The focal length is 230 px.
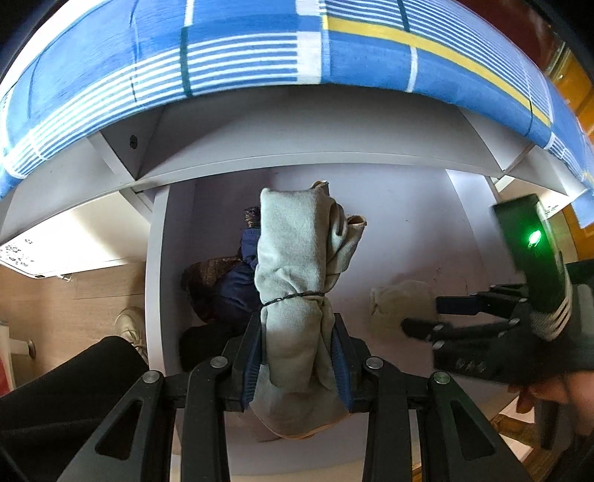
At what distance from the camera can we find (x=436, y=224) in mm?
331

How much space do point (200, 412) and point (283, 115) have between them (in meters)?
0.27

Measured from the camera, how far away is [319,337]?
103 millimetres

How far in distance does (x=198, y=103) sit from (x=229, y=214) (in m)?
0.17

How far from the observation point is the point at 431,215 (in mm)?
337

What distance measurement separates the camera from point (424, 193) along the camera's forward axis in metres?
0.35

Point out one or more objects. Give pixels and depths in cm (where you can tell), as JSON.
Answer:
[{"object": "cream roll", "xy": [397, 300], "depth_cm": 28.3}, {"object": "blue plaid cloth", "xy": [260, 56]}]

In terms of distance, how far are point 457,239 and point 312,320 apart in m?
0.35

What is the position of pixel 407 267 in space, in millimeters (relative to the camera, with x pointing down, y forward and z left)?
(18, 308, -163)

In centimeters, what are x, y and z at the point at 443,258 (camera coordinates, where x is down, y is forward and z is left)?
(0.6, 31.3, -23.4)

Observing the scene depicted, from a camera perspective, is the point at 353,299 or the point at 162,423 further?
the point at 353,299

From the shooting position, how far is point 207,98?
24.5cm

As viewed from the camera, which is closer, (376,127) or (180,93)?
(180,93)

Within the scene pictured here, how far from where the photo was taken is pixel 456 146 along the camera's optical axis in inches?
9.28

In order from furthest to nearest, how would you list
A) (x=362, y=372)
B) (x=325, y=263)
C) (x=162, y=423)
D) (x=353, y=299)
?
(x=353, y=299)
(x=325, y=263)
(x=362, y=372)
(x=162, y=423)

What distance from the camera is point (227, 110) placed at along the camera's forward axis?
230 mm

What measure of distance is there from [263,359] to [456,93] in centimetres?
15.1

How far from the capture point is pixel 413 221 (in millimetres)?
332
